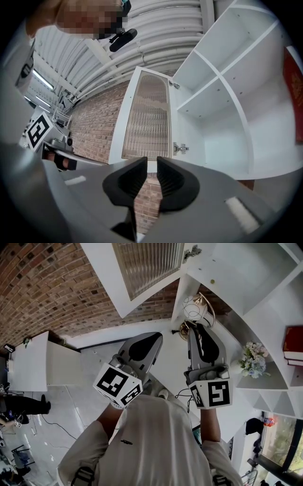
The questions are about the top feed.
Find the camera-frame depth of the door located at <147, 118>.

32.9 cm

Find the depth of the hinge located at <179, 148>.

31.6 cm

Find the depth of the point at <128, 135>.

27.4 cm

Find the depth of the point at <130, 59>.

114.1 cm

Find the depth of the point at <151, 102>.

37.2 cm

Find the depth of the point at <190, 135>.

37.8 cm

